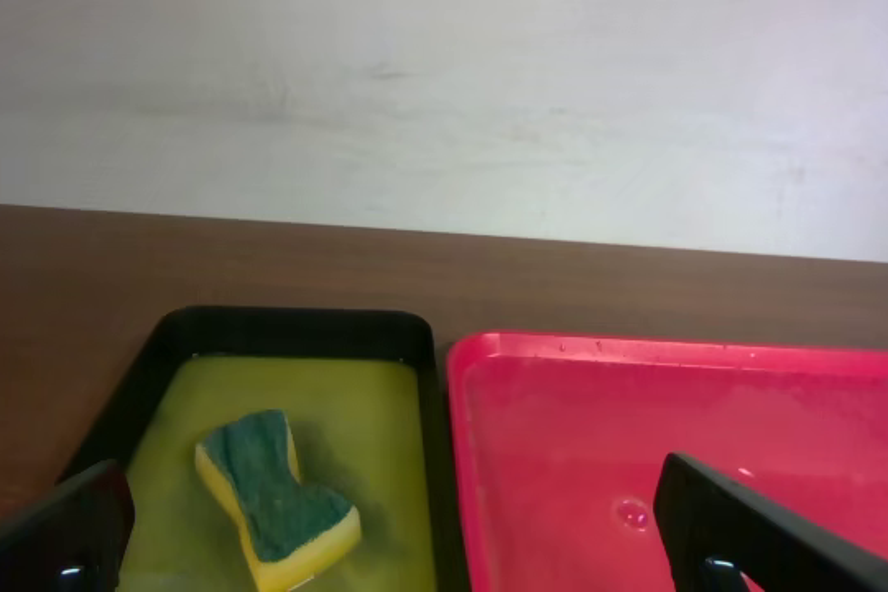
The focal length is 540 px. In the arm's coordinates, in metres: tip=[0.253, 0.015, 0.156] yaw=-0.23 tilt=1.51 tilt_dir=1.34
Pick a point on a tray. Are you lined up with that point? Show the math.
Tray: pixel (578, 405)
Spot straight below the gripper: below the picture
Gap right in the picture ≈ 0.135 m
Gap up in the picture ≈ 0.217 m
Picture right, in the arm's axes = (cos(yaw), sin(yaw)) = (cos(-0.23), sin(-0.23)) = (0.974, -0.228)
Picture up, in the arm's axes = (-sin(yaw), cos(yaw)) = (0.228, 0.974)
Move = gap right × picture right + gap up × picture up = 0.135 × (0.974, -0.228) + 0.217 × (0.228, 0.974) = (0.181, 0.181) m
Target = tip + move = (0.253, 0.015) + (0.181, 0.181) = (0.434, 0.196) m
Distance to move = √(0.181² + 0.181²) = 0.256 m
Lined up (within 0.02 m)? 0.256 ≥ 0.02, so no
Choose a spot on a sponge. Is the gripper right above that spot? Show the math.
Sponge: pixel (295, 520)
Spot straight below the gripper: below the picture
Gap right in the picture ≈ -0.038 m
Gap up in the picture ≈ 0.094 m
Picture right, in the arm's axes = (cos(yaw), sin(yaw)) = (cos(-0.23), sin(-0.23)) = (0.974, -0.228)
Picture up, in the arm's axes = (-sin(yaw), cos(yaw)) = (0.228, 0.974)
Move = gap right × picture right + gap up × picture up = -0.038 × (0.974, -0.228) + 0.094 × (0.228, 0.974) = (-0.016, 0.100) m
Target = tip + move = (0.253, 0.015) + (-0.016, 0.100) = (0.237, 0.115) m
Distance to move = √((-0.016)² + 0.100²) = 0.101 m
Lined up (within 0.02 m)? 0.101 ≥ 0.02, so no
